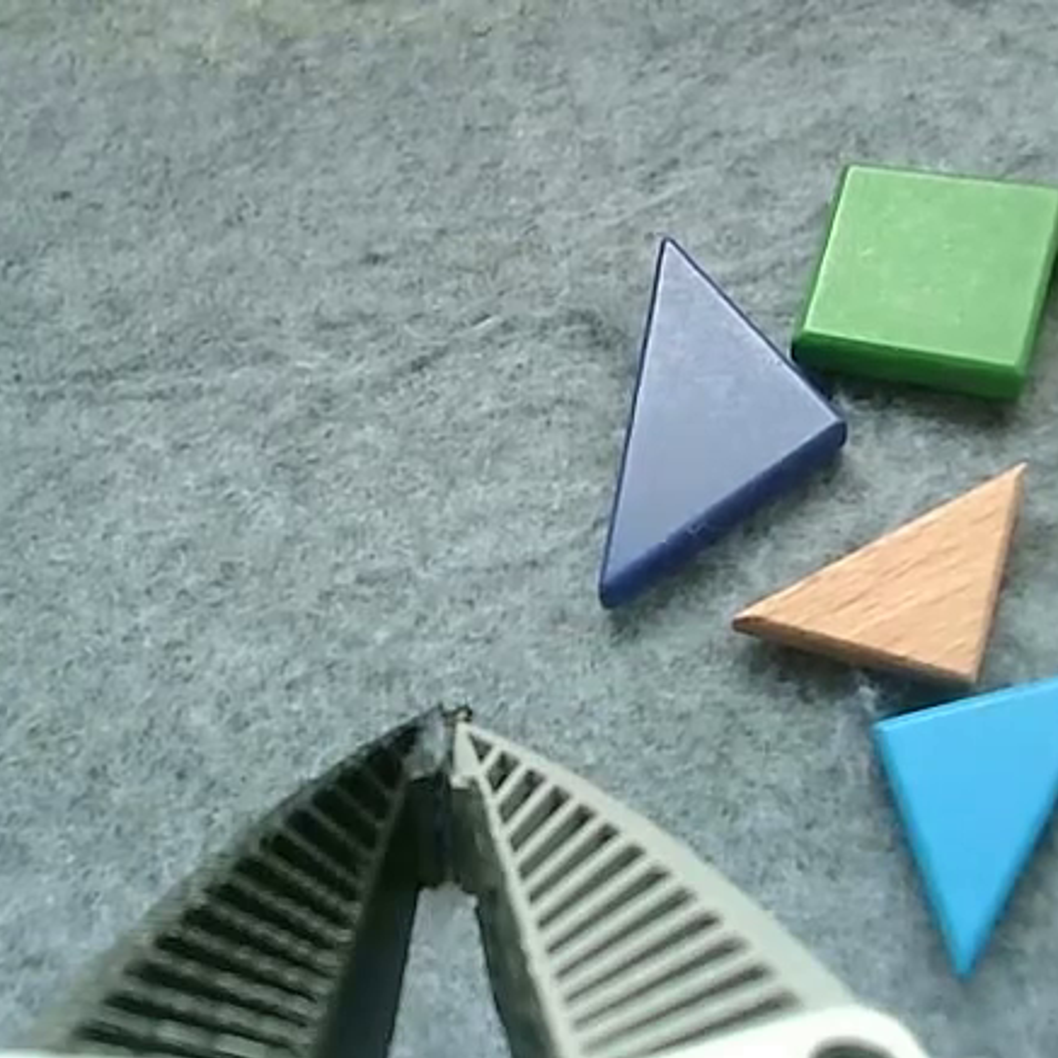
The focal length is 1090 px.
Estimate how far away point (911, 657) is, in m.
0.152
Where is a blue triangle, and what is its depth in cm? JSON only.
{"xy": [729, 424], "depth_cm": 17.0}
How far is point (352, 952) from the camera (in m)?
0.093
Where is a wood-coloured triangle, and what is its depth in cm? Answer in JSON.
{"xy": [906, 604], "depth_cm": 15.4}
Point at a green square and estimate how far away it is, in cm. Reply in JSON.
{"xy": [933, 267], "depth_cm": 17.0}
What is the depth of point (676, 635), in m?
0.170
